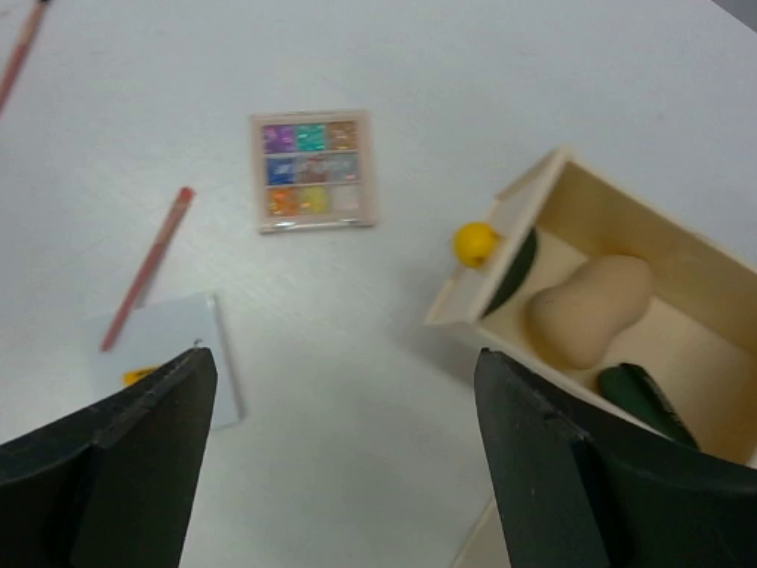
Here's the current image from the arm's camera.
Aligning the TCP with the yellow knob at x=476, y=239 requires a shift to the right.
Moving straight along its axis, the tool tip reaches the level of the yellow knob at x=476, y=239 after 8 cm.
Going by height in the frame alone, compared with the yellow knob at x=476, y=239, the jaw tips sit lower.
